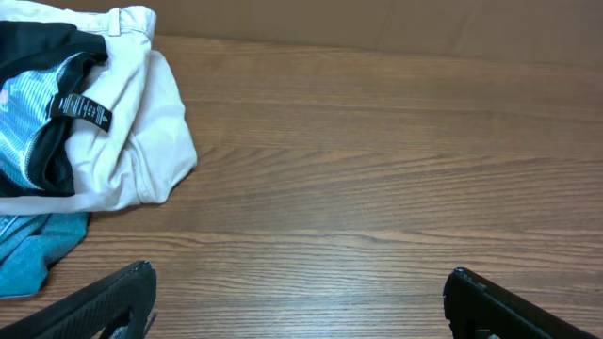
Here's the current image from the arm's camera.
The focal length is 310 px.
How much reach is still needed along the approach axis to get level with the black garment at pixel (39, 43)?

About 260 millimetres.

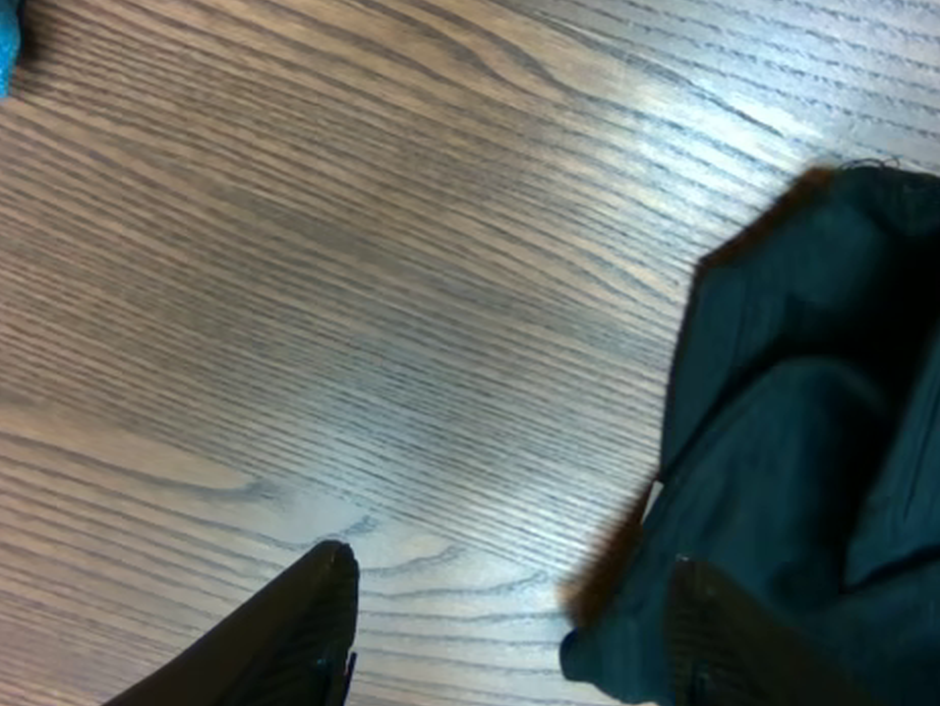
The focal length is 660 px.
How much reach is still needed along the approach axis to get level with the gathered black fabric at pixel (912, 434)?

About 87 millimetres.

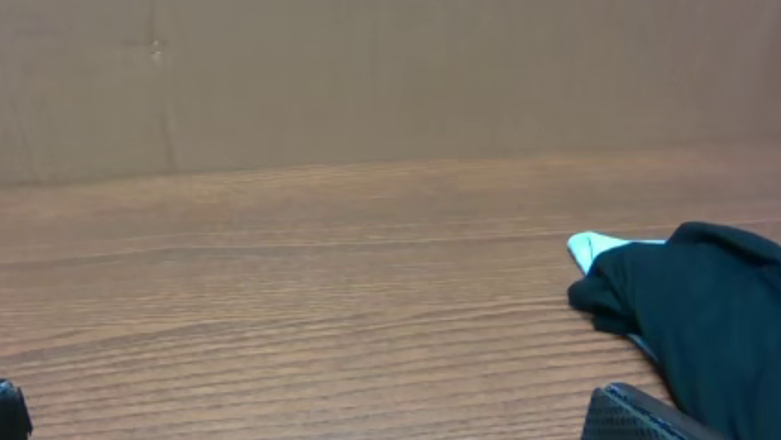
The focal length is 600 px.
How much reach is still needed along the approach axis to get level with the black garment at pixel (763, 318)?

About 196 millimetres.

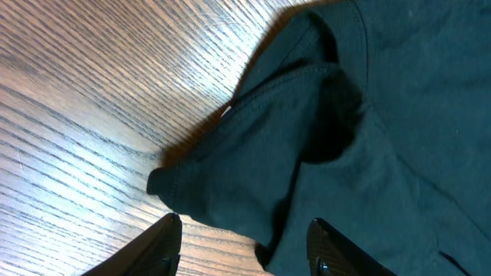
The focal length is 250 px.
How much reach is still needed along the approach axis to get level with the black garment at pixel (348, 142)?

About 76 millimetres.

